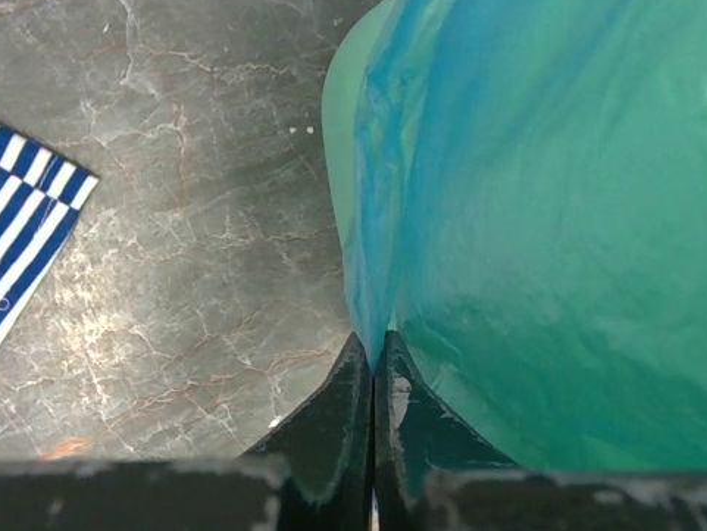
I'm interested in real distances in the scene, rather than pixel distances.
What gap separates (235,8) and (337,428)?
0.208m

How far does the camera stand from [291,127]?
0.872 ft

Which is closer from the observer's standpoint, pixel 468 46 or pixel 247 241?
pixel 468 46

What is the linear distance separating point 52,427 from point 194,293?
0.081 meters

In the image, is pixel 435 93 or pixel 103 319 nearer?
pixel 435 93

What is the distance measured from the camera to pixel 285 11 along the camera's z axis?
25.5cm

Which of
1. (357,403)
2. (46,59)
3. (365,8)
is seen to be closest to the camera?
(357,403)

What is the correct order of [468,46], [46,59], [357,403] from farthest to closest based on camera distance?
[46,59] > [468,46] > [357,403]

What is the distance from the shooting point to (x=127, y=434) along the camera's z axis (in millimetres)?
277

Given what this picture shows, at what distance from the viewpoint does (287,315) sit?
28.3cm

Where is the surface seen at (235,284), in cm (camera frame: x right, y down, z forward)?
(-5.0, 0.8, 27.5)

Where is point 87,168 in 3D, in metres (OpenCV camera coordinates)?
(-0.103, -0.038, 0.250)

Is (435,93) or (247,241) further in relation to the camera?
(247,241)

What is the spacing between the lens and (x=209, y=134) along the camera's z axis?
0.259 m

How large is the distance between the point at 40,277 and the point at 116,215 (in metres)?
0.037

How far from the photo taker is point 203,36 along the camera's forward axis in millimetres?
250

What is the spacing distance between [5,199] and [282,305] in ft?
0.376

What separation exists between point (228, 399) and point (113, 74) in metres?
0.143

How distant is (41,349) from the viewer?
261mm

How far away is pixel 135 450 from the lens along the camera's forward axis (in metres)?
0.280

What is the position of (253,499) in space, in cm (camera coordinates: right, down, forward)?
(-0.5, 1.2, 3.3)

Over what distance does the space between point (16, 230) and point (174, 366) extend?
82 millimetres

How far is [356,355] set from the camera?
126 millimetres
